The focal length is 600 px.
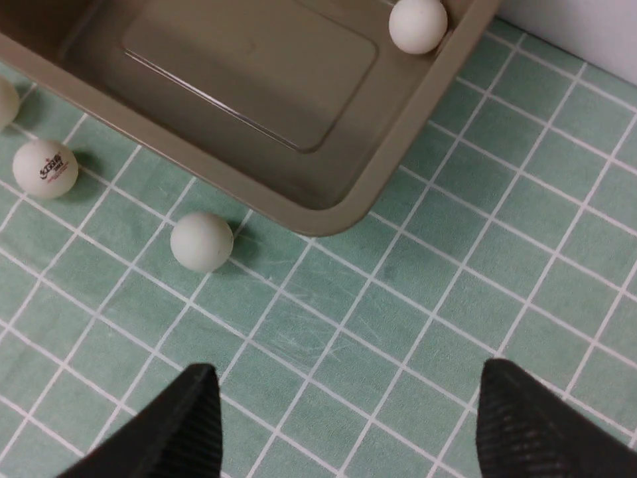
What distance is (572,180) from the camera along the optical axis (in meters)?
0.408

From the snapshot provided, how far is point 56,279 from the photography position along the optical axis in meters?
0.418

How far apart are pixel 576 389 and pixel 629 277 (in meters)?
0.082

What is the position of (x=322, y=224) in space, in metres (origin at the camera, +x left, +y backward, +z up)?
(-0.002, -0.319, 0.008)

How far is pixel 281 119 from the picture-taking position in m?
0.429

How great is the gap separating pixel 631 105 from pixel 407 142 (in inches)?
7.72

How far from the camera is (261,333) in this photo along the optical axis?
39.8 centimetres

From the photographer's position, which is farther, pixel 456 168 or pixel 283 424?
pixel 456 168

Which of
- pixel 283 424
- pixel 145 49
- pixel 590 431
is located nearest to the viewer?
pixel 590 431

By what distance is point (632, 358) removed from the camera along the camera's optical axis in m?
0.378

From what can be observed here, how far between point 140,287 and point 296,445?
0.149 meters

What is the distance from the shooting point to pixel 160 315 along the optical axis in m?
0.407

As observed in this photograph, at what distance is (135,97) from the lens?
442mm

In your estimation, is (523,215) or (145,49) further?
(145,49)

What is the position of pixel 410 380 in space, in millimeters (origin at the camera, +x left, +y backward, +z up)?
(-59, -385, -91)

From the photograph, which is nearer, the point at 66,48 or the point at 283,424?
the point at 283,424

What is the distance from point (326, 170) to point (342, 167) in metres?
0.011

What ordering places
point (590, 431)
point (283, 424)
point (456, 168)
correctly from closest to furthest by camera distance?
point (590, 431) < point (283, 424) < point (456, 168)

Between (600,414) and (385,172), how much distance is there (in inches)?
8.18

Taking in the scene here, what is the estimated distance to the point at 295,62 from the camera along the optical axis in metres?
0.438

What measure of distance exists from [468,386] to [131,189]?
26.6 cm

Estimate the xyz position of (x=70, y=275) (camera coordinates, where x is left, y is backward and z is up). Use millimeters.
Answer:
(170, -418, -25)

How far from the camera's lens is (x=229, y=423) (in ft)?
1.272
